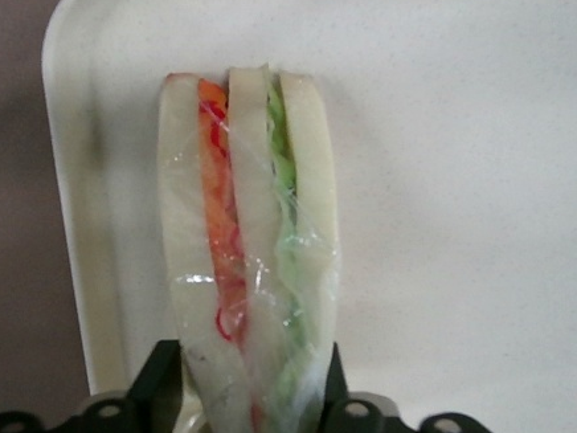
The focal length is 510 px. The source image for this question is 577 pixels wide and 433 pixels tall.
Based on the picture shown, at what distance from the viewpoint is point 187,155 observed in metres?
0.141

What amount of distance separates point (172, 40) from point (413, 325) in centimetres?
13.8

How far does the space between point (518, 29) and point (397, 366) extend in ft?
0.436

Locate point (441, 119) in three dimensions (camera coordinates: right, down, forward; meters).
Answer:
(0.053, -0.033, 0.176)

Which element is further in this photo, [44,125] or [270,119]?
[44,125]

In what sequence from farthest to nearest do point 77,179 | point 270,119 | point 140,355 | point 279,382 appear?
1. point 140,355
2. point 77,179
3. point 270,119
4. point 279,382

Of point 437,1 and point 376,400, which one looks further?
point 437,1

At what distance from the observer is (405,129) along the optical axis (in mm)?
177

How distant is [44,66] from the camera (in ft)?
0.510

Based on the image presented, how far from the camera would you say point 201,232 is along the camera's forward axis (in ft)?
0.439

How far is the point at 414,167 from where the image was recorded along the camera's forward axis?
0.181m

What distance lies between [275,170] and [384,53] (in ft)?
0.200

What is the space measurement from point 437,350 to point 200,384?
0.117m

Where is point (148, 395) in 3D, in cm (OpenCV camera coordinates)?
(-3.4, 4.3, 12.6)

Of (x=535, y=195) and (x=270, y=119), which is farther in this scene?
(x=535, y=195)

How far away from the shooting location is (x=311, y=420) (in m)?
0.117

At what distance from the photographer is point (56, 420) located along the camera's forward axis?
21.7 centimetres

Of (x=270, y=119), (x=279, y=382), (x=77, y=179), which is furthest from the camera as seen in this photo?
(x=77, y=179)

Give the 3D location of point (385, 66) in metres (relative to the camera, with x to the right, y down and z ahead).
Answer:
(0.032, -0.050, 0.170)

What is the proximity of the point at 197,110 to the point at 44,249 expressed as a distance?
90 millimetres

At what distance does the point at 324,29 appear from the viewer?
16.5cm

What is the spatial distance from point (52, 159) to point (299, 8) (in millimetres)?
100

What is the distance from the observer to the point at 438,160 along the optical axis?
181 mm
